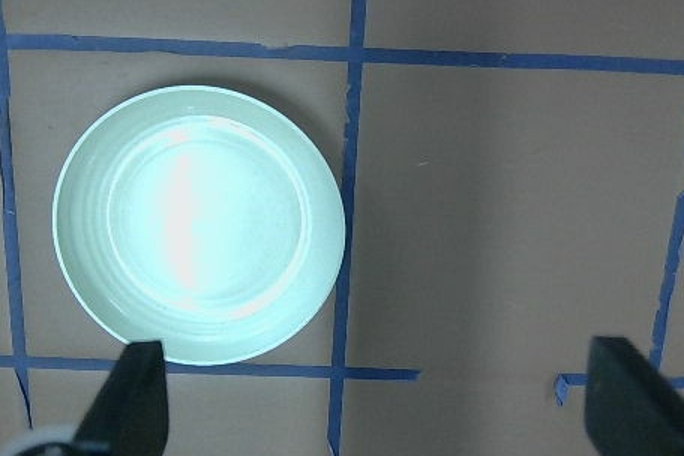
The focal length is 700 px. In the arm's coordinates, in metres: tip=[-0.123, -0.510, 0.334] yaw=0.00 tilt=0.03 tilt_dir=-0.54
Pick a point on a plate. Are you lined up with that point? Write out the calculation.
Plate: pixel (200, 219)
Going straight down, the gripper lands at: (338, 137)
Gap right in the picture ≈ -0.098 m
Gap up in the picture ≈ -0.056 m
Picture right, in the arm's axes = (cos(yaw), sin(yaw)) = (cos(0.00), sin(0.00)) = (1.000, 0.000)
Picture up, in the arm's axes = (-sin(yaw), cos(yaw)) = (0.000, 1.000)
Move = gap right × picture right + gap up × picture up = -0.098 × (1.000, 0.000) + (-0.056) × (0.000, 1.000) = (-0.098, -0.056) m
Goal = tip + move = (-0.123, -0.510) + (-0.098, -0.056) = (-0.221, -0.566) m
Distance to move = √((-0.098)² + (-0.056)²) = 0.113 m
Lined up (within 0.02 m)? 0.113 ≥ 0.02, so no
